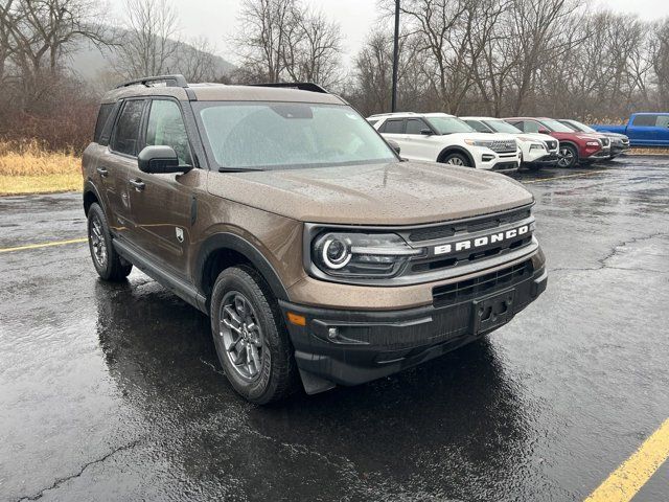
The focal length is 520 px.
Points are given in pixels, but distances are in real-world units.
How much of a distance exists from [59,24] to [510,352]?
38.2 meters

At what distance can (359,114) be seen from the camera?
4629 mm

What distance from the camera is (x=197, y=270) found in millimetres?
3391

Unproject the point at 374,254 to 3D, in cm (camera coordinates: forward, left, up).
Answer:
(254, -20, -2)

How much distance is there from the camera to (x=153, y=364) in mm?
3639

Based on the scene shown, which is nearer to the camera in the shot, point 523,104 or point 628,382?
point 628,382

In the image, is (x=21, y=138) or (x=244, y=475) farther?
(x=21, y=138)

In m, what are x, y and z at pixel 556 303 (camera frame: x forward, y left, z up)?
(4.78, -2.05, -0.49)

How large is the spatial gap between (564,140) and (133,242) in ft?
58.7

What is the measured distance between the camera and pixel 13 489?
2.39m

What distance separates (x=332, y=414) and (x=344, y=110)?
266 centimetres

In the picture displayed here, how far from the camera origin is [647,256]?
6.51m

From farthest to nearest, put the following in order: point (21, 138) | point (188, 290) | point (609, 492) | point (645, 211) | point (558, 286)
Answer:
1. point (21, 138)
2. point (645, 211)
3. point (558, 286)
4. point (188, 290)
5. point (609, 492)

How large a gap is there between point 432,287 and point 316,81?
4397 cm

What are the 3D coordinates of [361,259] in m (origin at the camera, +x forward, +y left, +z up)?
(2.57, -0.13, -0.04)

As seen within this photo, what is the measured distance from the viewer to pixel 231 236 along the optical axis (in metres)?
2.98

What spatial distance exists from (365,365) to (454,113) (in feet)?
115

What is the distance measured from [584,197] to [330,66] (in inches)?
1430

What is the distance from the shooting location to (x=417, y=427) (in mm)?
2877

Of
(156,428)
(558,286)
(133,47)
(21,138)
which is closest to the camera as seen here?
(156,428)

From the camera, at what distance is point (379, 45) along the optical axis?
42.3 meters

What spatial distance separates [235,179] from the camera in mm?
3125

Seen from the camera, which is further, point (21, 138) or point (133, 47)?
point (133, 47)
